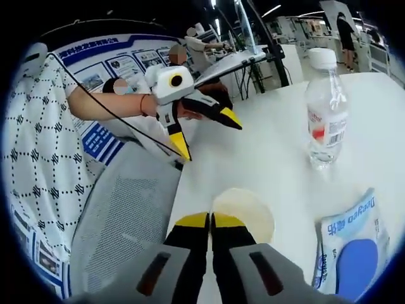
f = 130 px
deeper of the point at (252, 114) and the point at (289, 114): The point at (252, 114).
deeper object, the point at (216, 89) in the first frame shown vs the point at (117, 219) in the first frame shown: The point at (216, 89) in the first frame shown.
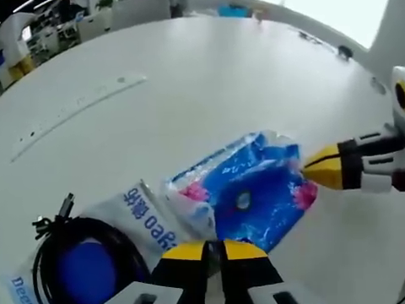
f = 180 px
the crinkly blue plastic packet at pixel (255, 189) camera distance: 154 millimeters.
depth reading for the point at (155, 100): 262 millimeters.
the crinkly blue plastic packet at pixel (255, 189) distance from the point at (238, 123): 111 millimeters.
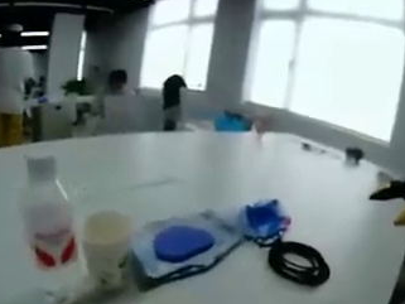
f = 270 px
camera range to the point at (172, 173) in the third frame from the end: 331 millimeters.
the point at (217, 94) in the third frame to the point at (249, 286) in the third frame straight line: 3217 millimeters.
